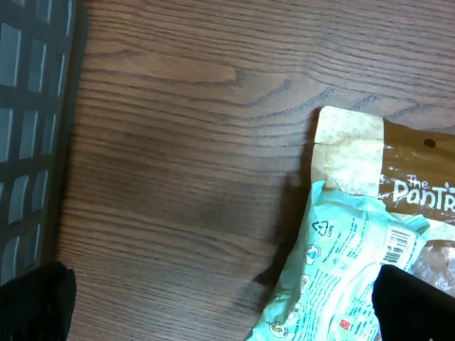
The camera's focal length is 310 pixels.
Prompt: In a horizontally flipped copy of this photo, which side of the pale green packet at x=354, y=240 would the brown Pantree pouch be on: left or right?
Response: left

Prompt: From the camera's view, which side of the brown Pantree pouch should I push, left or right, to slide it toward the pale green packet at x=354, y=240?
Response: right

